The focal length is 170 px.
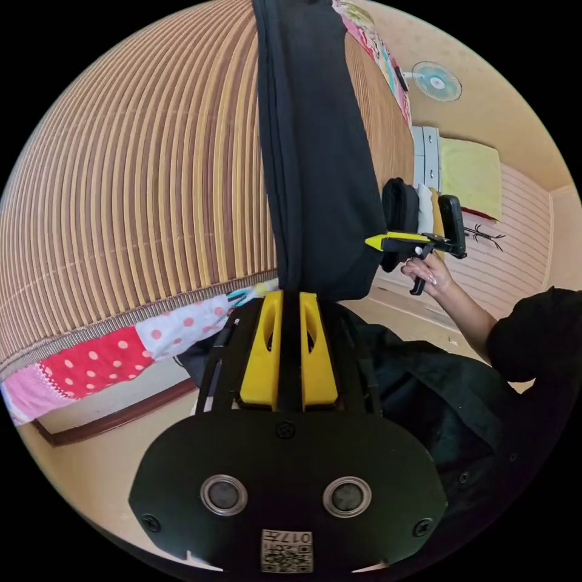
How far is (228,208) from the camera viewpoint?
17.6 cm

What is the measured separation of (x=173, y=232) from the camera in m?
0.142

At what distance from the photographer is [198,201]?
0.150 metres

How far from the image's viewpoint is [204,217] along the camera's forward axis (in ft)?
0.526

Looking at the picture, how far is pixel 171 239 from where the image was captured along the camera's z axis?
0.144 metres

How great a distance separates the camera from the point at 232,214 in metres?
0.182

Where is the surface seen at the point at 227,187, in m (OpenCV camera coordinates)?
(-0.079, -0.129, 0.169)

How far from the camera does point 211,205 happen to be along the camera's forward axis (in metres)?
0.161

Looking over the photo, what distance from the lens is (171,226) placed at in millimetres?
139

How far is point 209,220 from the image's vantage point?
0.540 feet
